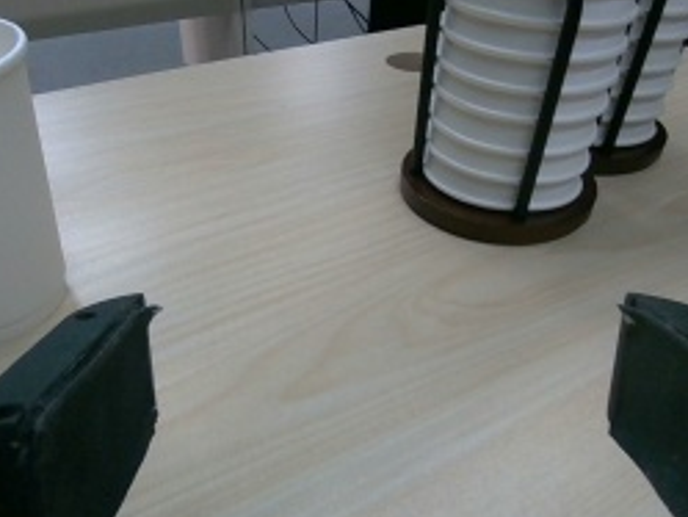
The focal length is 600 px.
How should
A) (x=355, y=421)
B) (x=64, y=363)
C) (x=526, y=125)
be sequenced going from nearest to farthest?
(x=64, y=363) < (x=355, y=421) < (x=526, y=125)

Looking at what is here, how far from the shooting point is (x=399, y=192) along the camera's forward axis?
344 millimetres

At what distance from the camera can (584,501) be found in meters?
0.19

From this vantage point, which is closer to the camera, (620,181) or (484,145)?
(484,145)

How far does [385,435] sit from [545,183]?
15.4 centimetres

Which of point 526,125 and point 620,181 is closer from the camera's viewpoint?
point 526,125

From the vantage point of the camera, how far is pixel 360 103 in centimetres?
44.3

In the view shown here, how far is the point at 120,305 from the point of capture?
0.298 feet

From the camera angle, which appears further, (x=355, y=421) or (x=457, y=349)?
(x=457, y=349)

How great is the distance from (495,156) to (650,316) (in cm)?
20.9

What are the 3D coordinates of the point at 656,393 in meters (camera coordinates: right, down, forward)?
(0.045, 0.020, 0.087)

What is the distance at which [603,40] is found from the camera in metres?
0.26

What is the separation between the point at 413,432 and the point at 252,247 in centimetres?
12.9

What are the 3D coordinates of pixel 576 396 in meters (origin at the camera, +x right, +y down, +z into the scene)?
(0.088, 0.053, 0.227)

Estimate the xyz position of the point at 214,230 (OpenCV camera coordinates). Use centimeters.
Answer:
(-6.7, -1.4, 30.7)

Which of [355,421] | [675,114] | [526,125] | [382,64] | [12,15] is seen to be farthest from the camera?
[12,15]

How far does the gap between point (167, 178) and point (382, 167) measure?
0.417ft

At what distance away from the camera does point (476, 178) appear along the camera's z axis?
298mm

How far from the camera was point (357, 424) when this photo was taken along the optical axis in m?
0.21

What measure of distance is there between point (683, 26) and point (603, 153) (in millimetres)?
76

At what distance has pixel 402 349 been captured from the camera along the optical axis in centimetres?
24.4

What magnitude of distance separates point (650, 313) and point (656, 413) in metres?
0.01

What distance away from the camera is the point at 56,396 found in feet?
0.22
